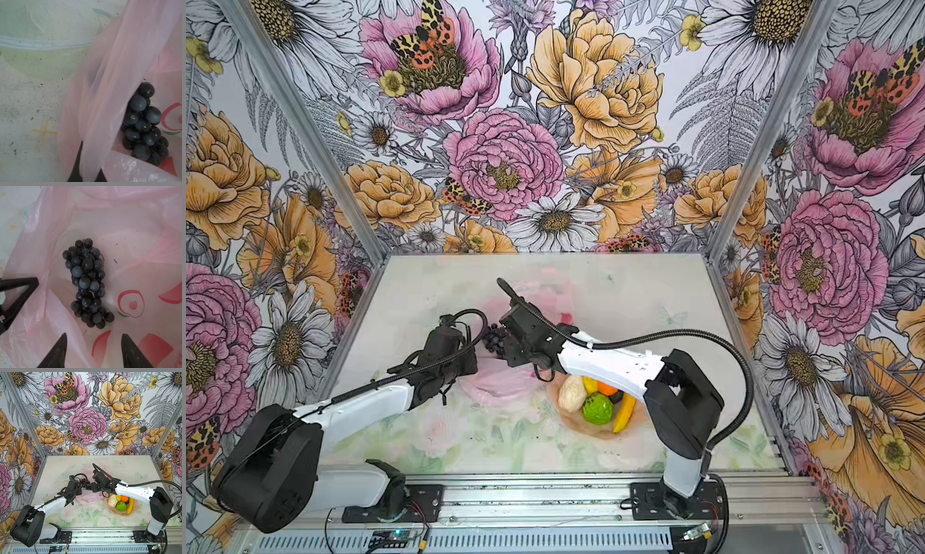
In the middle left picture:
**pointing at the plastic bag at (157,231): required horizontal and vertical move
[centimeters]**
About 13.6 cm to the right and 7.7 cm up.

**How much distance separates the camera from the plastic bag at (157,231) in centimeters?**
I'd estimate 21.7 cm.

